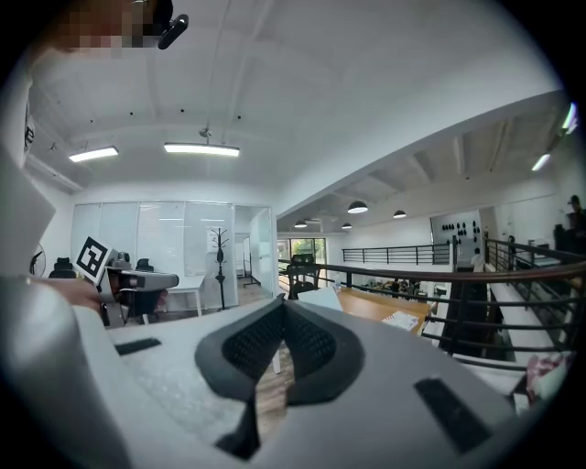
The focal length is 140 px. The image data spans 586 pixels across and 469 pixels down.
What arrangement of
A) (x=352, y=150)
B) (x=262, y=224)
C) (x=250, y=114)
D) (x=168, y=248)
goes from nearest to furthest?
(x=352, y=150) → (x=250, y=114) → (x=168, y=248) → (x=262, y=224)

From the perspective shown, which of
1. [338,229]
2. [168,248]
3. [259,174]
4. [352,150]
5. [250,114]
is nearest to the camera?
[352,150]

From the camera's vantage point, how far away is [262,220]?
155.10 inches

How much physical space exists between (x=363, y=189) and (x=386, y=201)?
1840 mm

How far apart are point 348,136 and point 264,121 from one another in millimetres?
1713

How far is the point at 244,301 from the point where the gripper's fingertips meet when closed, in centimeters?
364.5

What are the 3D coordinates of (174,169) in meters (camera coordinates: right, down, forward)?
(-2.529, -1.439, 2.435)

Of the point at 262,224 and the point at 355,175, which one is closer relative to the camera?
the point at 355,175

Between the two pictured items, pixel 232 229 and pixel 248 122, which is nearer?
pixel 248 122

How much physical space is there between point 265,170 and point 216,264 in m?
2.648

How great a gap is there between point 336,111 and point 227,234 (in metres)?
3.094

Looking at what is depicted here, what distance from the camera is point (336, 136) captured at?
66.75 inches

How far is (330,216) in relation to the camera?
645.4 cm

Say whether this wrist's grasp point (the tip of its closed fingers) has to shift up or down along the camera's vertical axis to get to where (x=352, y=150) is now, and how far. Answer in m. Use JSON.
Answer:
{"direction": "up", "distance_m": 1.105}

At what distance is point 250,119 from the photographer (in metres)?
2.163

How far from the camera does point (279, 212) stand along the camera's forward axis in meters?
3.487

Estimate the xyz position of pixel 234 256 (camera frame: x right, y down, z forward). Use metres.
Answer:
(-1.176, 0.507, 3.000)

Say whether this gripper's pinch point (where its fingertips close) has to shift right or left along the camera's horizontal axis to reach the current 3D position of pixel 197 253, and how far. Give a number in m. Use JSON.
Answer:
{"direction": "left", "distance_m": 1.872}

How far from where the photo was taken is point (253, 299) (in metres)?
3.373

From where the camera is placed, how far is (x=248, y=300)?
128.15 inches

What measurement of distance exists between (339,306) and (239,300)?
9.915 ft

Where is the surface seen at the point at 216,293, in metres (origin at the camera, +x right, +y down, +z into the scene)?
(-1.526, 1.304, 2.680)

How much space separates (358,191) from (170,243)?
6642mm

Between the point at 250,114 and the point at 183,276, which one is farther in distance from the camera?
the point at 183,276

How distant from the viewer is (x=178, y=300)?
7.471 ft

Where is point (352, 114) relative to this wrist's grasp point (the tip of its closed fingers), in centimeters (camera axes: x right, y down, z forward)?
(88.3, -163.7, 127.4)

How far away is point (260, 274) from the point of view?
13.674 ft
